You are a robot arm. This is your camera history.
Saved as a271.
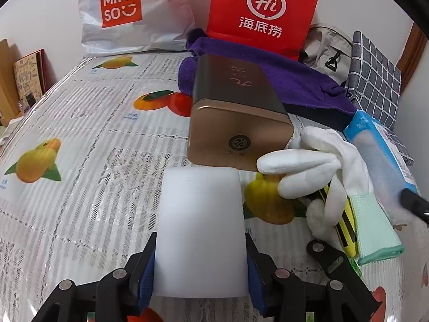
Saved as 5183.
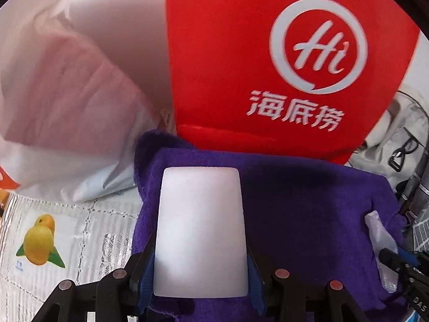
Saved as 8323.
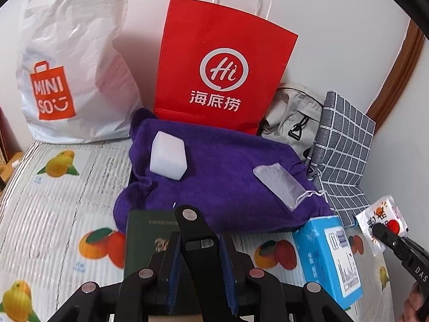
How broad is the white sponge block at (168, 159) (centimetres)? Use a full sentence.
The breadth of the white sponge block at (168, 159) is about 5.9 cm.
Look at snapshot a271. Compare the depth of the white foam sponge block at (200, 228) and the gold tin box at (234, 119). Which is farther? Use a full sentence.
Between the white foam sponge block at (200, 228) and the gold tin box at (234, 119), the more distant from the lens is the gold tin box.
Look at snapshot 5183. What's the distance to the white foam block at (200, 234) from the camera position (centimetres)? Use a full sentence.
The white foam block at (200, 234) appears at a camera distance of 9.7 cm.
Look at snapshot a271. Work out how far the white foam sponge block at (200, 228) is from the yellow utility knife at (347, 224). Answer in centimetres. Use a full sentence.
distance from the white foam sponge block at (200, 228) to the yellow utility knife at (347, 224) is roughly 12.4 cm
